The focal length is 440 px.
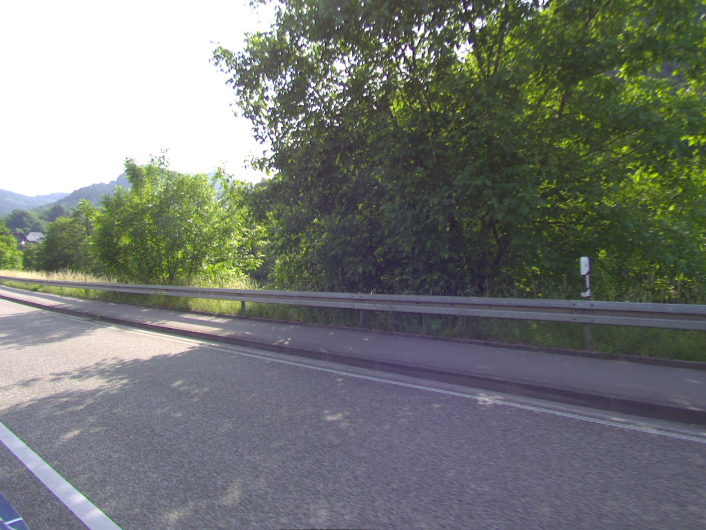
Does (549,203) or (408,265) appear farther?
(408,265)

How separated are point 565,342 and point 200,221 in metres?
14.5

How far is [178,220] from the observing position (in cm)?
1662

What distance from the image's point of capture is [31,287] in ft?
83.3

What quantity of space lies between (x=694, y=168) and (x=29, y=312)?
807 inches

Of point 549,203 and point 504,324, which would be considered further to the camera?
point 549,203

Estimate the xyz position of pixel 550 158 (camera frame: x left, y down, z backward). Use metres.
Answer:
(-3.32, -1.74, -7.62)

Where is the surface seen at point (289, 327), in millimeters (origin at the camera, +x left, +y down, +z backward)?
(1428, 1343, -9768)

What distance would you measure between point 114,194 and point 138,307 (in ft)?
22.5

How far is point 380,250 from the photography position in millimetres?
9845

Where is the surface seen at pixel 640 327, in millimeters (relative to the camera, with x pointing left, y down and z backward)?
(-3979, 849, -6371)

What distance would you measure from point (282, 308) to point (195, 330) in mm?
2061

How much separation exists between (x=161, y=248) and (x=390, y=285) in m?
13.0

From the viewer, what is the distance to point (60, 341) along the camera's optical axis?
941 cm

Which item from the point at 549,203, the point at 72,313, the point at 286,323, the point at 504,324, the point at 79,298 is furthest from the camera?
the point at 79,298

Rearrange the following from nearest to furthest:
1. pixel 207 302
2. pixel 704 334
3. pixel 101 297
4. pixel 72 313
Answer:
pixel 704 334 < pixel 207 302 < pixel 72 313 < pixel 101 297

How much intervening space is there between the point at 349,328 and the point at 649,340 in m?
4.86

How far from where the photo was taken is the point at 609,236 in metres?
8.01

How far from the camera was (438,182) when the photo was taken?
28.0 feet

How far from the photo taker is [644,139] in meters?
8.39

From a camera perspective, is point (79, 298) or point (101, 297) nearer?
point (101, 297)

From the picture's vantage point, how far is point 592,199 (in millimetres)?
8046

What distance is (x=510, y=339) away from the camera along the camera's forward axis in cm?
694
